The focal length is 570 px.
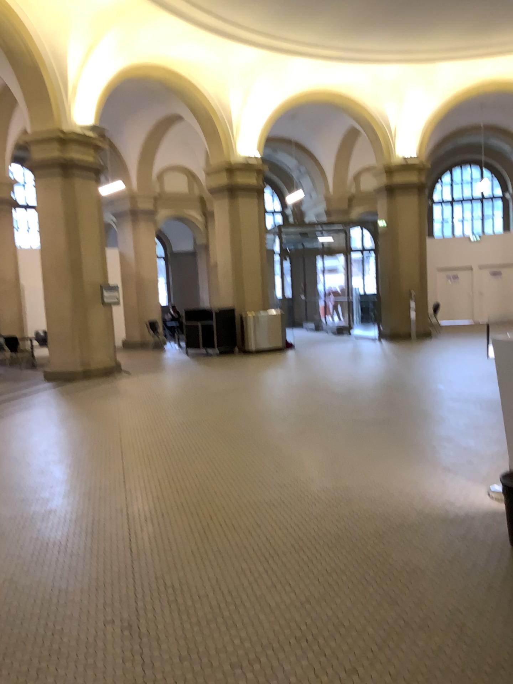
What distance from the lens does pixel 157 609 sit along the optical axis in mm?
2811

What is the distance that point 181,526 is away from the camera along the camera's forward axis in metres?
3.79

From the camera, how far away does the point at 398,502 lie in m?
4.00

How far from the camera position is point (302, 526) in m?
3.68

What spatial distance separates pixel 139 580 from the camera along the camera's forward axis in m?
3.12

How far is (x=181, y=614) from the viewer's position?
2.75 metres

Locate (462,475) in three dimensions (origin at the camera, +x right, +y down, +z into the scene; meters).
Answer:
(1.60, 1.06, 4.46)

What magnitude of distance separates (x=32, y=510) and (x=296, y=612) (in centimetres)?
236

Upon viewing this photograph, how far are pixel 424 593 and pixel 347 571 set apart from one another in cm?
42

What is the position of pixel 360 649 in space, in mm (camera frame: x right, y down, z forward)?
(441, 1322, 2443)

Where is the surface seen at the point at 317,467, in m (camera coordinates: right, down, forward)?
(0.51, 1.07, 4.79)

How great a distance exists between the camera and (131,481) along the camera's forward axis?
4703 millimetres

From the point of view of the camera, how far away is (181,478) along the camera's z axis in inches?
185

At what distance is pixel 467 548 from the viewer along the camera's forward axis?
3.28 meters

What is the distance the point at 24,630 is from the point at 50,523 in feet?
4.26
